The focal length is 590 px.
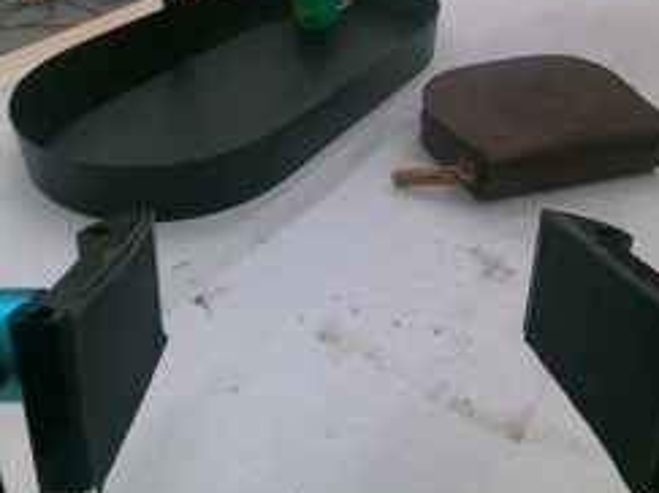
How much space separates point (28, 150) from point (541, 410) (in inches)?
9.15

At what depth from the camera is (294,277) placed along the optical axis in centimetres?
23.5

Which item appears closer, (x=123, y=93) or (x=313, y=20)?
(x=123, y=93)

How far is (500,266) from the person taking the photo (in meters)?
0.242

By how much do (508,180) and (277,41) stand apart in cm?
21.7

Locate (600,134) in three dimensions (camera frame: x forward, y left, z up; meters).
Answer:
(0.274, -0.122, 0.051)

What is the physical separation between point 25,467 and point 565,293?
158 millimetres

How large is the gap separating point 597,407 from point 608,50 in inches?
14.88

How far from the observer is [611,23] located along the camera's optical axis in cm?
44.1

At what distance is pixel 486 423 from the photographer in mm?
188

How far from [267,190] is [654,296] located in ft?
0.698

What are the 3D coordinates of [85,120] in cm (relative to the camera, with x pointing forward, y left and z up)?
(32.5, 13.9, 7.2)

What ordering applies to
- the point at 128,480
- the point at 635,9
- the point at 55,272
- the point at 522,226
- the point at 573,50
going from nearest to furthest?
the point at 128,480 < the point at 55,272 < the point at 522,226 < the point at 573,50 < the point at 635,9

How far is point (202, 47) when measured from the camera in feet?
1.302

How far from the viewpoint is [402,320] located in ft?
0.718

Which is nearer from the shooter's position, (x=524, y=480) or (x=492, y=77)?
(x=524, y=480)

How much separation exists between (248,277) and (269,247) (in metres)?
0.020

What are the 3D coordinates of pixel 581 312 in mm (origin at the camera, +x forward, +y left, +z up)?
(98, -41, -11)

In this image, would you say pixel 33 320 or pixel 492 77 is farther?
pixel 492 77

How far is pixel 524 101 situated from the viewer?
293mm

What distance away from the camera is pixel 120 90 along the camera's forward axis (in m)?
0.350

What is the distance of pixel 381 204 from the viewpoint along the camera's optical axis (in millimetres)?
272

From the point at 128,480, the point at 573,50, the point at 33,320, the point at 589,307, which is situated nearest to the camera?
the point at 33,320
